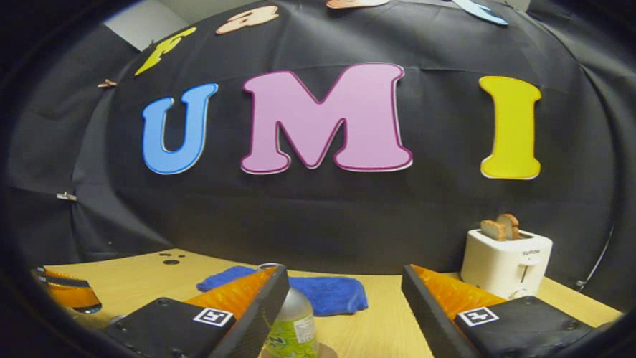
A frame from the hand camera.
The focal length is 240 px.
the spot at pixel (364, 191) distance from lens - 49.1 cm
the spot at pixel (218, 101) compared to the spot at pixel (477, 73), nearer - The spot at pixel (477, 73)
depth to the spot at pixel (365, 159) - 48.0 cm
